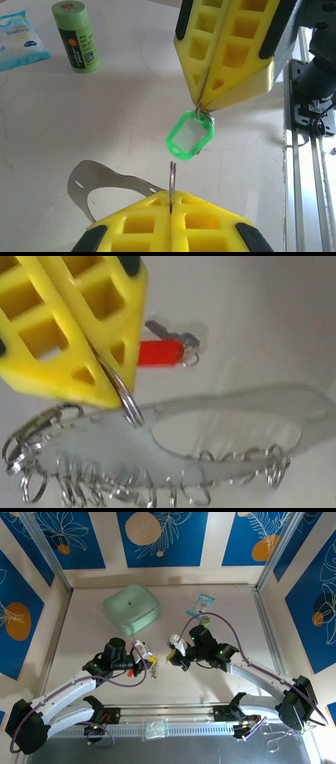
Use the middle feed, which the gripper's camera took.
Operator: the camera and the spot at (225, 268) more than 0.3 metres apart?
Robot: Yes.
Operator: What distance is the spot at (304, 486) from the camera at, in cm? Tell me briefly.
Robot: The spot at (304, 486) has a depth from the camera of 26.6 centimetres.
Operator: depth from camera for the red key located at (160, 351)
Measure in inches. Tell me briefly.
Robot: Looking through the camera, the red key located at (160, 351) is about 12.9 inches away.
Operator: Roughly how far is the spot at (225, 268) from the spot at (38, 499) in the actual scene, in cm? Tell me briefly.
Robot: The 3D distance between the spot at (225, 268) and the spot at (38, 499) comes to 23.6 centimetres.
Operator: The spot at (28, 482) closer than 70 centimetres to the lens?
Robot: Yes.
